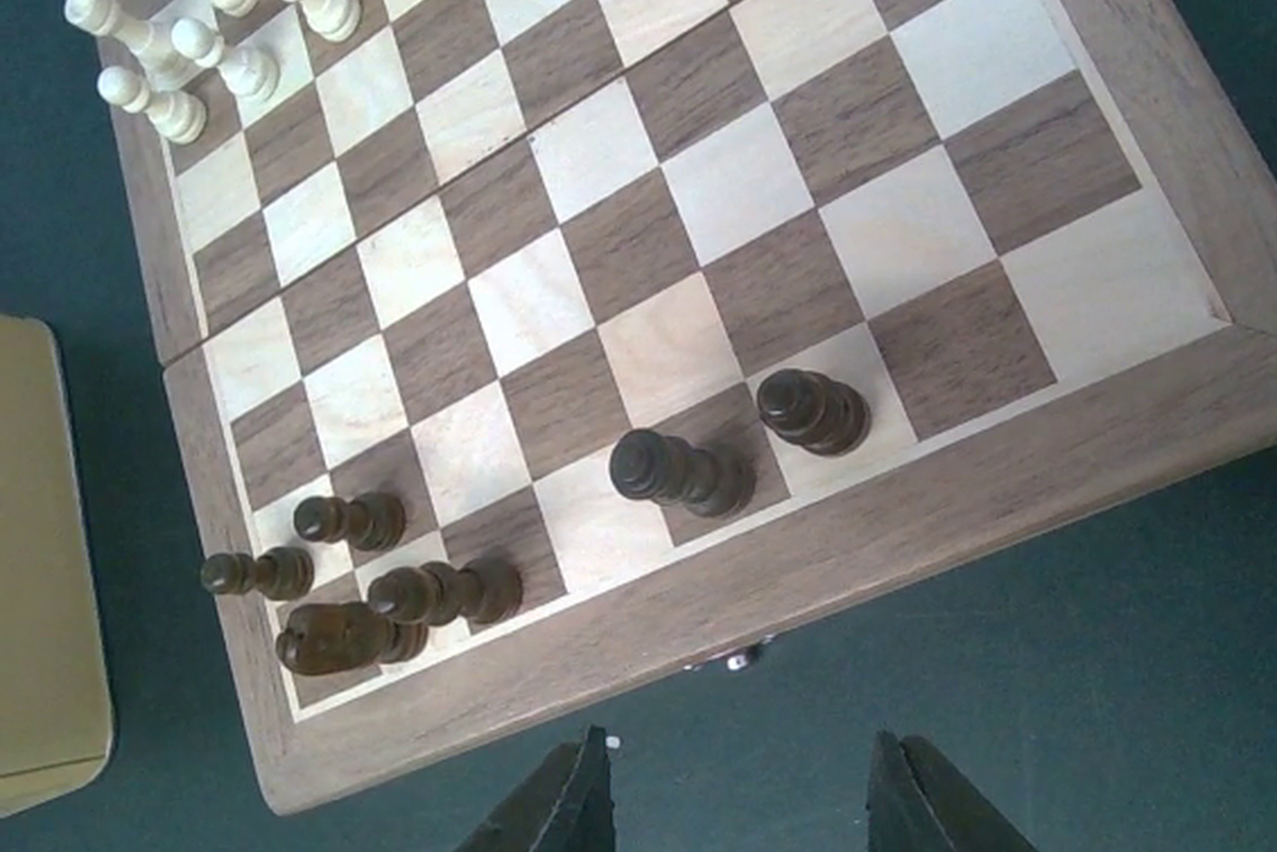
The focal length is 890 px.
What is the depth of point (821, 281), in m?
0.20
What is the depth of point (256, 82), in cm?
26.7
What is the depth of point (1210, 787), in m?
0.18
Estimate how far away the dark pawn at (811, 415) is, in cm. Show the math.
True size ≈ 1.4 cm
Edge pixels: (798, 447), (827, 378)
Size in pixels = sqrt((827 - 798)^2 + (447 - 378)^2) = 75 px
Depth = focal length * true size / size in pixels = 890 * 1.4 / 75 = 16.6 cm
